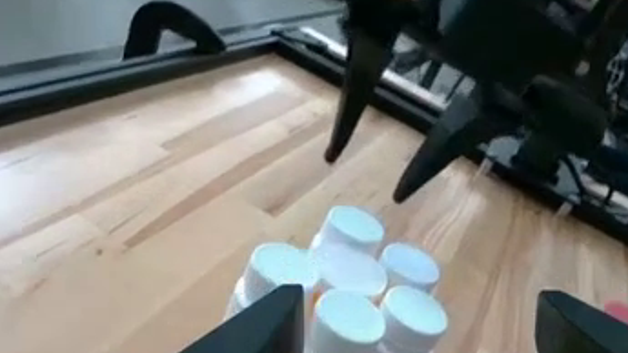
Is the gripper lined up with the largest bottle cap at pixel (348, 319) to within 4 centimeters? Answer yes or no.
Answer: No.
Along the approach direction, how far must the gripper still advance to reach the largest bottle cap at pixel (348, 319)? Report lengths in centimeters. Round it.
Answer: 15
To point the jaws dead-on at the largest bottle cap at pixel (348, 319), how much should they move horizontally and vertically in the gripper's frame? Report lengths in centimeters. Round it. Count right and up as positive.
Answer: -2, -8
